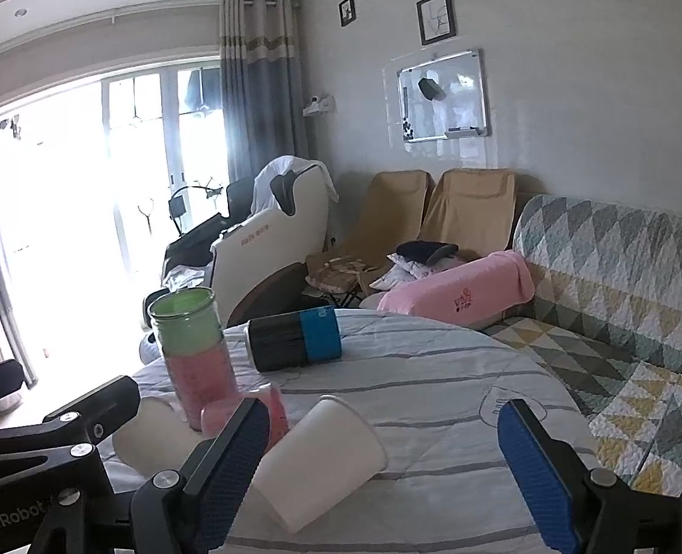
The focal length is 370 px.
<question>Give me the direct distance from the spot at (438, 80) to the spot at (553, 431). Give it in feet.</question>
<answer>5.9 ft</answer>
<question>Camera-to-spot at (285, 48) range in feet?</question>
<answer>8.2 ft</answer>
<question>Say whether the spot at (522, 438) sits closer to the lens than the spot at (553, 431) does. True or false?</question>
<answer>true</answer>
<question>Which has the lower depth value, the spot at (438, 80) or the spot at (326, 127)?</question>
<answer>the spot at (438, 80)</answer>
<question>how much farther is the spot at (135, 251) compared to the spot at (637, 460)
Give it in feet.</question>
<answer>6.5 ft</answer>
<question>Based on this photo, what's the distance between the spot at (135, 251) and the spot at (522, 438) in feet?</question>
<answer>9.4 ft</answer>
<question>Based on this photo, what's the distance between the spot at (637, 460) and the spot at (326, 127) in feet?</question>
<answer>8.8 ft</answer>
